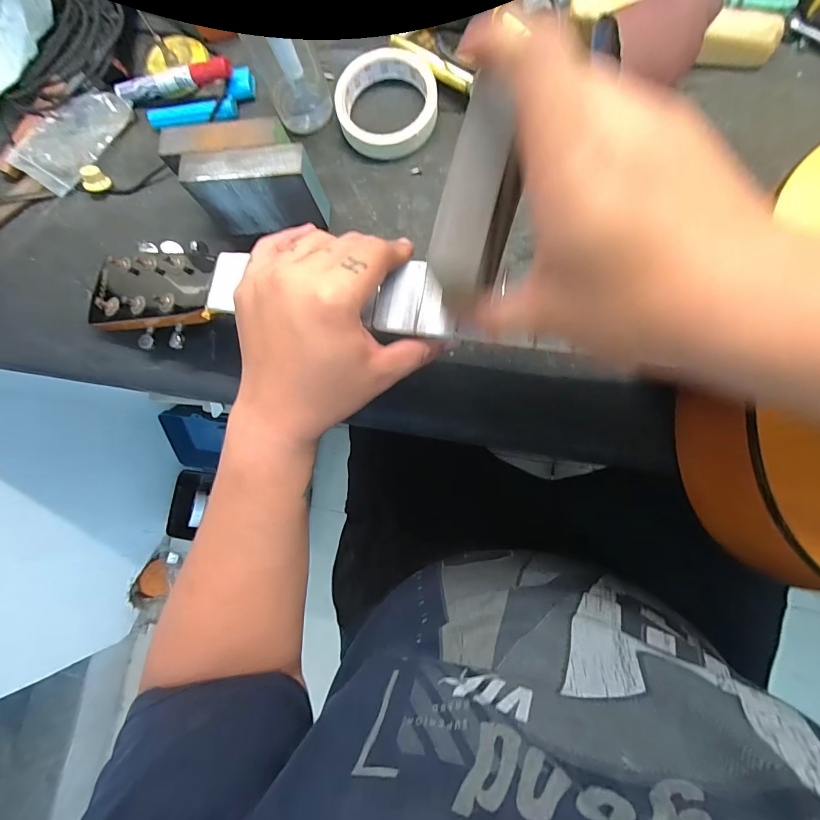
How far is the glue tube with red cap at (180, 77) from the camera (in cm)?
37.6
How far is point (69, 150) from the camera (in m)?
0.380
